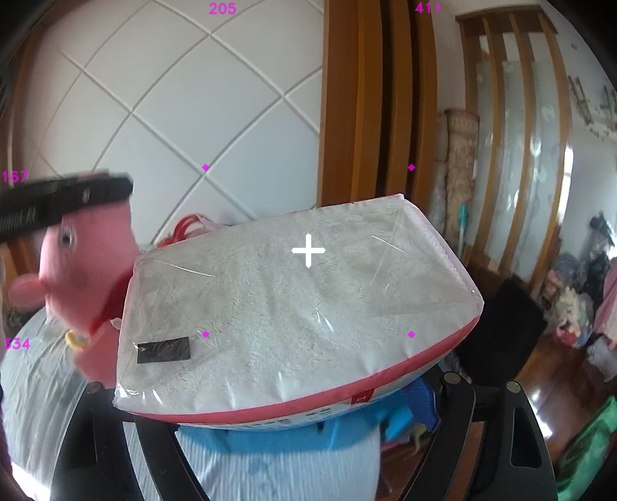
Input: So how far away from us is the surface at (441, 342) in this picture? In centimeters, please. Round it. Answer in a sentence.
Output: The z-distance from the camera to the surface at (441, 342) is 6 centimeters.
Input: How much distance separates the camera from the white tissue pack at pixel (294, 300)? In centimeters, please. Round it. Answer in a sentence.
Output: The white tissue pack at pixel (294, 300) lies at roughly 7 centimeters from the camera.
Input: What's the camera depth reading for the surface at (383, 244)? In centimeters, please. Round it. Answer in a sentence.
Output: The scene depth at the surface at (383, 244) is 9 centimeters.
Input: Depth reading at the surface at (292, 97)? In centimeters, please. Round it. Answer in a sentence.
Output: Relative to the camera, the surface at (292, 97) sits at a depth of 73 centimeters.
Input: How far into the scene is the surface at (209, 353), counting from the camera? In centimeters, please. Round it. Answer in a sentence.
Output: From the lens, the surface at (209, 353) is about 6 centimeters away.
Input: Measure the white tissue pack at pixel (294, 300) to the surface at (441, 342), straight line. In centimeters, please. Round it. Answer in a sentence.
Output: distance from the white tissue pack at pixel (294, 300) to the surface at (441, 342) is roughly 5 centimeters
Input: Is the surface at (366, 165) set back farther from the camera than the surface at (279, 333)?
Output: yes
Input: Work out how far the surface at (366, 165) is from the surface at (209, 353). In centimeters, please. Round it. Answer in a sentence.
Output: The estimated distance from the surface at (209, 353) to the surface at (366, 165) is 84 centimeters.
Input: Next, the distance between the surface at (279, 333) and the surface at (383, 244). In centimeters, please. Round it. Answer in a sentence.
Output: The segment joining the surface at (279, 333) and the surface at (383, 244) has a length of 5 centimeters.
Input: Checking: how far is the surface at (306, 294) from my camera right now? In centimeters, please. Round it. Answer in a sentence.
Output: The distance from the camera to the surface at (306, 294) is 8 centimeters.
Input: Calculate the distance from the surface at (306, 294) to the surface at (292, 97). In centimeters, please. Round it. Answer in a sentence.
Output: The distance of the surface at (306, 294) from the surface at (292, 97) is about 91 centimeters.
